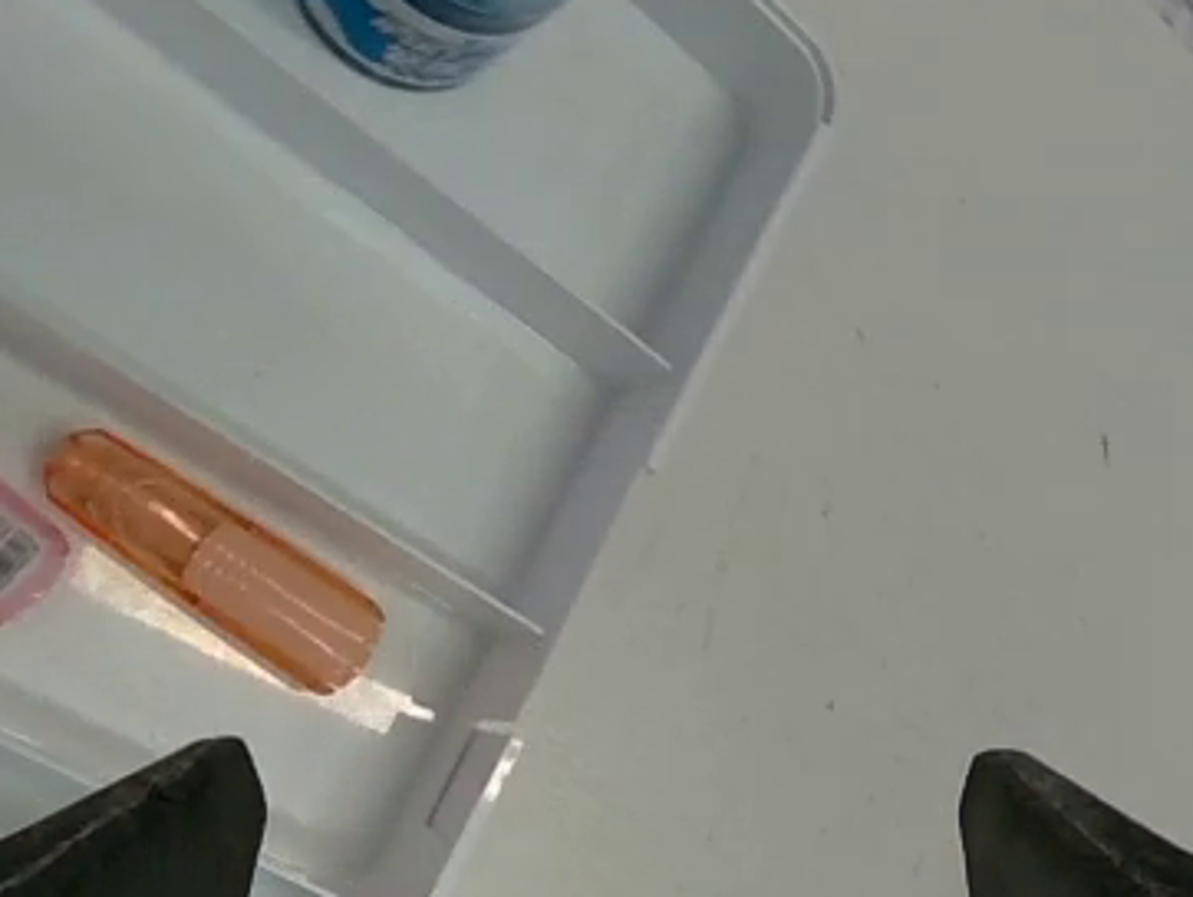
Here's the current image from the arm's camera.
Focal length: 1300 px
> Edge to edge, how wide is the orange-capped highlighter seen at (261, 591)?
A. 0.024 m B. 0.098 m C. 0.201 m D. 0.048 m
A
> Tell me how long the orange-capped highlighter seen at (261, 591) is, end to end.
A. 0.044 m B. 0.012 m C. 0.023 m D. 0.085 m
D
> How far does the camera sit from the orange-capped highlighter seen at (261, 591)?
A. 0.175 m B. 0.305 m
B
